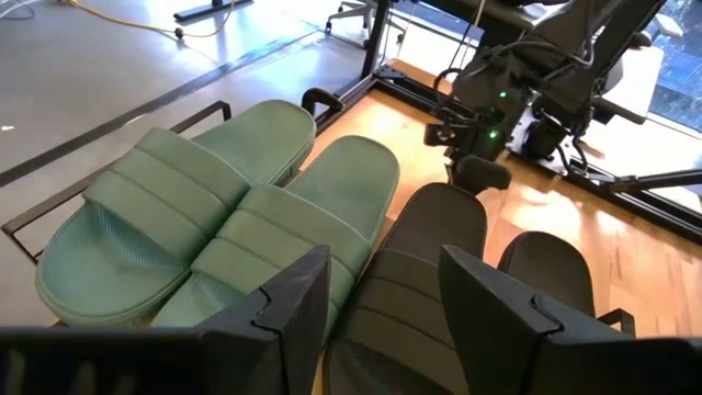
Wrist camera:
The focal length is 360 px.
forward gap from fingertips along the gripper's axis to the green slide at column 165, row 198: 10 centimeters
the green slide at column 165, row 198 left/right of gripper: left
